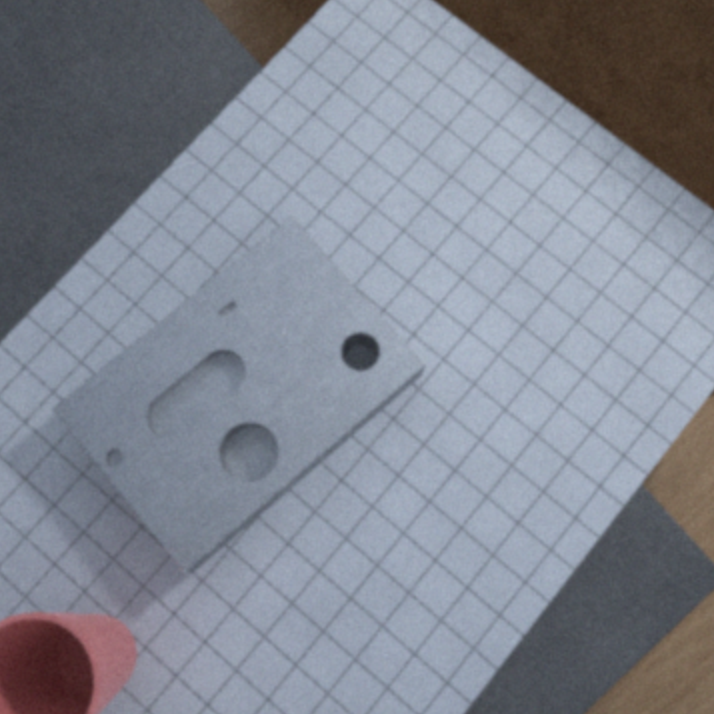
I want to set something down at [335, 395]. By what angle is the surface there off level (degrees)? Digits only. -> 0
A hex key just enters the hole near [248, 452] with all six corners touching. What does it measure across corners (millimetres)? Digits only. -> 35
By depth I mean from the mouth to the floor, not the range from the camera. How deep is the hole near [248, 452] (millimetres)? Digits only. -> 19
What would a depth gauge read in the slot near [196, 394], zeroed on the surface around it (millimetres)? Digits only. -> 10
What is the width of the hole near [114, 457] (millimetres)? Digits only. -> 11
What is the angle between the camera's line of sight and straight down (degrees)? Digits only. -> 12
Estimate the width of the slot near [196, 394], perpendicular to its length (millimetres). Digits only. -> 29
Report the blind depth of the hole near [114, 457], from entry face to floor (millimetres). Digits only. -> 5
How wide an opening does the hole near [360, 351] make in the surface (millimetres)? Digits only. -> 24
